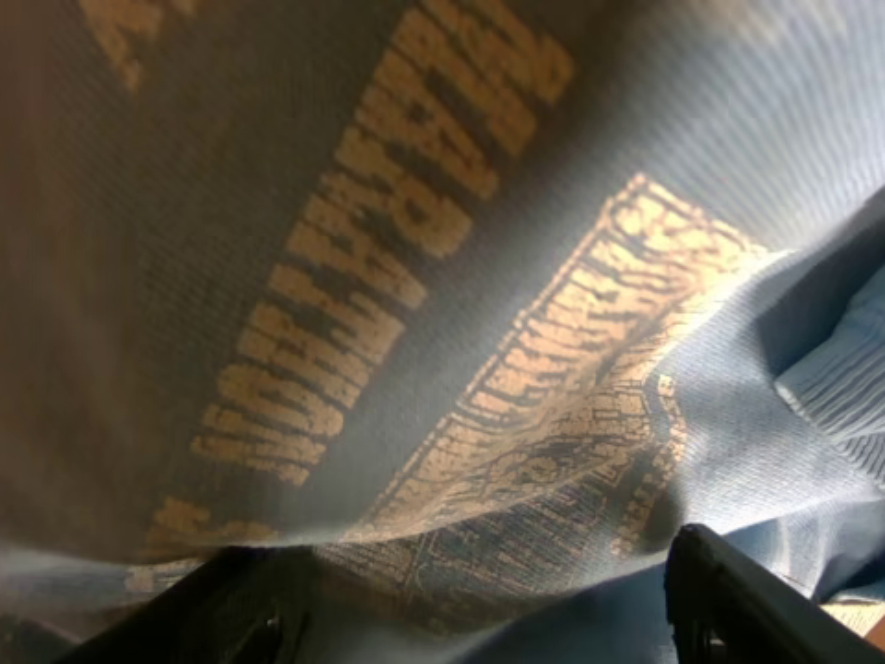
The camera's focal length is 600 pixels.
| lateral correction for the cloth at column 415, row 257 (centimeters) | left 0.8 |
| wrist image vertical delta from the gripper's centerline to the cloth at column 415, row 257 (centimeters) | up 5.1 |
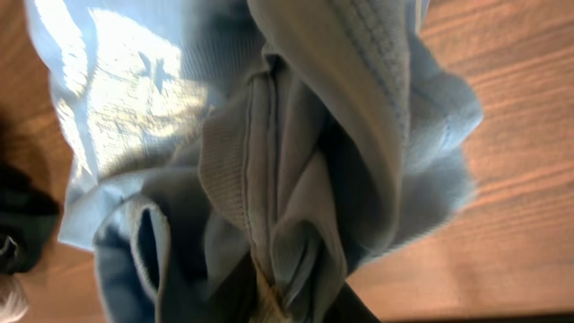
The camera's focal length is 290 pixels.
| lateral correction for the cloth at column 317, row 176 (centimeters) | right 1.0 |
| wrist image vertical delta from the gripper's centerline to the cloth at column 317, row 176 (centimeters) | up 3.1 |
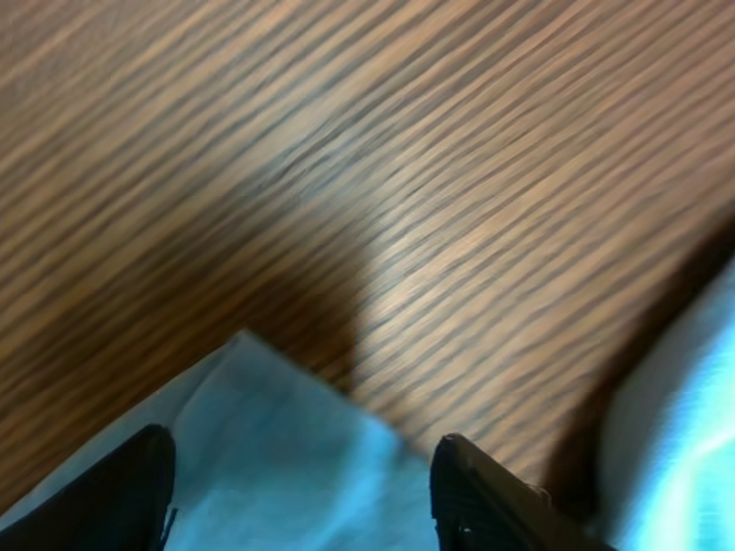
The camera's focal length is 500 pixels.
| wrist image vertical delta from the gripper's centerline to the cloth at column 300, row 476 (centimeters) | down 1.7 |
